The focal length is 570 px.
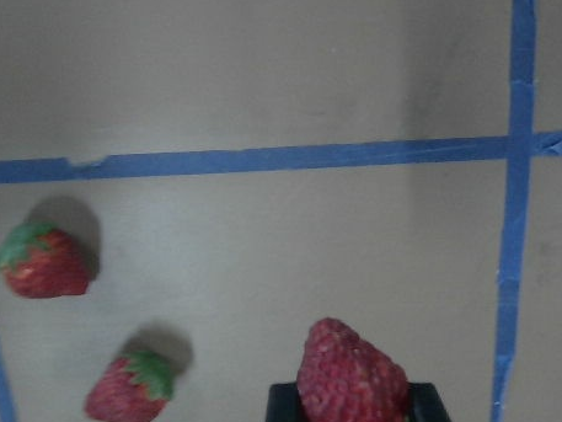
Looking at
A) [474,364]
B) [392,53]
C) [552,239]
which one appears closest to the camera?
[392,53]

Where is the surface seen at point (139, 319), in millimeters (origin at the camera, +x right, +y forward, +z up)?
(-65, 265, -50)

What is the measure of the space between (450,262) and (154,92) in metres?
0.145

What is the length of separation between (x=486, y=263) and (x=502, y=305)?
23mm

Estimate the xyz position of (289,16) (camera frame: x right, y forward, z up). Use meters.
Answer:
(0.003, 0.221, 0.075)

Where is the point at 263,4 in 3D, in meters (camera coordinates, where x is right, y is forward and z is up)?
(-0.007, 0.220, 0.079)

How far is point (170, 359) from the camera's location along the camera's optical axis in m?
0.271

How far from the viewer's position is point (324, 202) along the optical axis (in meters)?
0.244

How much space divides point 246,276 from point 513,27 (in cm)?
15.1

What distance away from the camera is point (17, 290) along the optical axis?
233 millimetres

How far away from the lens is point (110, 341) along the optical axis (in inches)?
10.59

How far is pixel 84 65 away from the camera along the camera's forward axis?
0.230 metres

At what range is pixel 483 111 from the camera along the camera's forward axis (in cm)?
22.9

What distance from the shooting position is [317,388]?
5.57 inches

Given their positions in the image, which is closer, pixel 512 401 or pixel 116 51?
pixel 116 51

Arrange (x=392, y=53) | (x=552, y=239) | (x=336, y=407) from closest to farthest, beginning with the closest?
(x=336, y=407)
(x=392, y=53)
(x=552, y=239)

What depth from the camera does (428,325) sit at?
0.853ft

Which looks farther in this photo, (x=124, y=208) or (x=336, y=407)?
(x=124, y=208)

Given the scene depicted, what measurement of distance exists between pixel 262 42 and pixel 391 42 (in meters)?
0.051

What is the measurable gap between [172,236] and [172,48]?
7.9 cm

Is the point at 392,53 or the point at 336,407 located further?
the point at 392,53

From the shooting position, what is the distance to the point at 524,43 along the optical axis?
22.0cm

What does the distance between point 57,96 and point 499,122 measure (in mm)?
180
